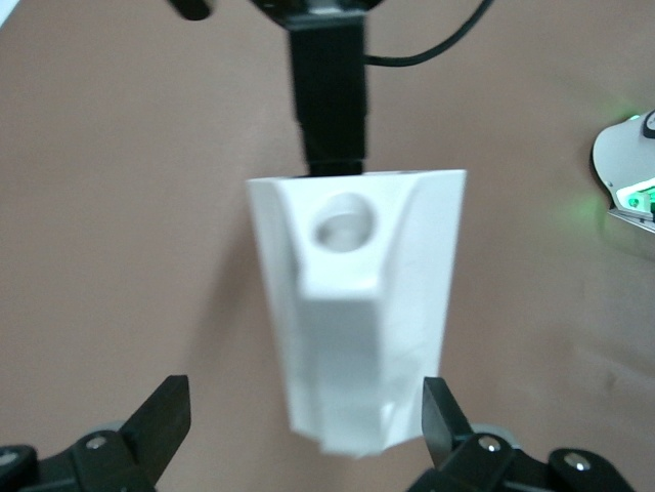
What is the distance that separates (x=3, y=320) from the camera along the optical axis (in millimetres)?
480

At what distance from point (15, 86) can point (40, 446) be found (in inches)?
18.45

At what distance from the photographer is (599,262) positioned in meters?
0.635

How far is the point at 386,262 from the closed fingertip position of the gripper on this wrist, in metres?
0.074

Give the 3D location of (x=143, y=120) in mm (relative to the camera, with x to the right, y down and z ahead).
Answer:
(-266, -185, 560)

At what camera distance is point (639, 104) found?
0.712 meters

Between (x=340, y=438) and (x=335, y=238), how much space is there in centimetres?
12.4

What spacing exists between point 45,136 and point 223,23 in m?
0.308

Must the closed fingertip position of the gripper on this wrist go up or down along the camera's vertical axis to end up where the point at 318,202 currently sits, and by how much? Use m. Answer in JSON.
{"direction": "up", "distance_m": 0.086}

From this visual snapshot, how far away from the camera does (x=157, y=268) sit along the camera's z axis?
52.3 centimetres

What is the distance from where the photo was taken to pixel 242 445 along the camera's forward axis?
497 mm

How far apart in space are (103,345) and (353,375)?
407mm

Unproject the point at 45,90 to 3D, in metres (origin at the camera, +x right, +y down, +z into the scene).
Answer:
(-0.396, -0.221, 0.545)

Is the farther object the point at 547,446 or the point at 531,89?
the point at 531,89

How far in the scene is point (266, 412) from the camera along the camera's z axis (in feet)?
1.672

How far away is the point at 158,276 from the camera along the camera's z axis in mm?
521

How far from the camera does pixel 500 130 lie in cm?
65.4

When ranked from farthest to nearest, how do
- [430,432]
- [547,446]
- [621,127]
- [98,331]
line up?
[621,127] → [547,446] → [98,331] → [430,432]

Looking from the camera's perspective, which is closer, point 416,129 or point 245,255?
point 245,255

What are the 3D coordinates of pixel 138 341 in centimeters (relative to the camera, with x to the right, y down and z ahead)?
(-24.4, 11.6, 50.1)

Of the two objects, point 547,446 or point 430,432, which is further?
point 547,446

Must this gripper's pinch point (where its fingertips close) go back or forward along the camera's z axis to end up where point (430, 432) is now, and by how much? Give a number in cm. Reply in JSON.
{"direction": "back", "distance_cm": 2.4}

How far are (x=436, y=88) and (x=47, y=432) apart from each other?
0.723m

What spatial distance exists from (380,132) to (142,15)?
40.0cm

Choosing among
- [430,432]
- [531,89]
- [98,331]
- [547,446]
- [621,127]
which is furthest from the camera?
[531,89]

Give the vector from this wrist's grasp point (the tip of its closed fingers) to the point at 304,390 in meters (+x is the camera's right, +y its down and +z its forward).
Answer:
(-0.006, 0.023, 0.078)

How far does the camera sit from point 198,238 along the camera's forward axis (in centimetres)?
54.0
